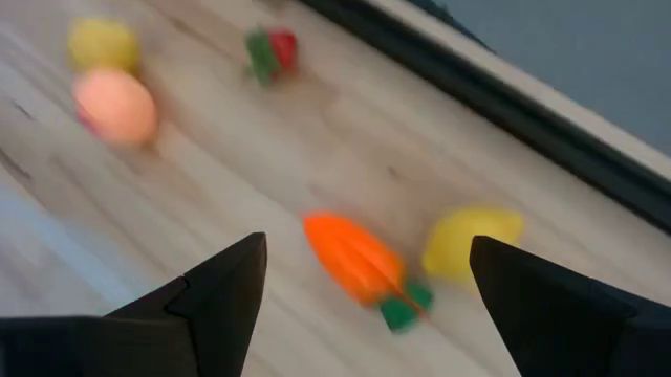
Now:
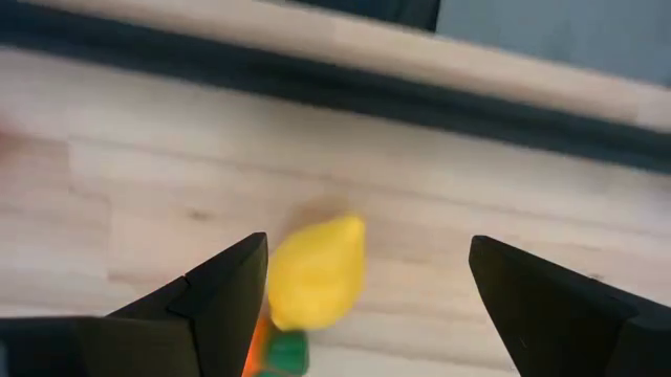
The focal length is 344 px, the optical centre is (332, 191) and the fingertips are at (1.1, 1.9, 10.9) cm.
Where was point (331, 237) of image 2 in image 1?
[498, 216]
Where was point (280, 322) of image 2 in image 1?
[431, 267]
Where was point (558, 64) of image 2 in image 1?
out of view
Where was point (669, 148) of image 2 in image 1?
out of view
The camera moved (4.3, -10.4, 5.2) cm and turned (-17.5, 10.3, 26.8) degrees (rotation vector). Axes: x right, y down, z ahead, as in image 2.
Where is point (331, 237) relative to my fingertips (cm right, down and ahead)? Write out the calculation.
In image 1: (498, 216)
Lens distortion: small
With the camera's turn undone = (498, 216) rotated by (17.5, -10.3, -26.8) degrees = (405, 51)
Shift in y = 51 - 237 = -186 px
Pixels from centre = 51 - 191 = -140 px
Depth = (focal length * move down - pixels from centre * move ahead) / shift = (344 * (-10.4) - (-140) * 5.2) / (-186) = (-3577.6 - (-728)) / (-186) = -2849.6 / (-186) = 15.3 cm
Right of the camera = (x - centre x) * depth / focal length = (331 - 332) * 15.3 / 344 = 0.0 cm
Down from the camera = (y - centre y) * depth / focal length = (237 - 191) * 15.3 / 344 = 2.0 cm
Offset = (right, down, depth) - fingertips = (0.0, 2.0, 15.3) - (1.1, 1.9, 10.9) = (-1.1, 0.1, 4.4) cm
Between the fingers? no
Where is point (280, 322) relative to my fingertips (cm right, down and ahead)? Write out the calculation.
In image 1: (431, 267)
Lens distortion: small
With the camera's turn undone = (431, 267) rotated by (17.5, -10.3, -26.8) degrees = (367, 127)
Shift in y = 127 - 322 = -195 px
Pixels from centre = 127 - 191 = -64 px
Depth = (focal length * move down - pixels from centre * move ahead) / shift = (344 * (-10.4) - (-64) * 5.2) / (-195) = (-3577.6 - (-332.8)) / (-195) = -3244.8 / (-195) = 16.6 cm
Right of the camera = (x - centre x) * depth / focal length = (280 - 332) * 16.6 / 344 = -2.5 cm
Down from the camera = (y - centre y) * depth / focal length = (322 - 191) * 16.6 / 344 = 6.3 cm
Offset = (right, down, depth) - fingertips = (-2.5, 6.3, 16.6) - (1.1, 1.9, 10.9) = (-3.6, 4.4, 5.7) cm
Between the fingers? no
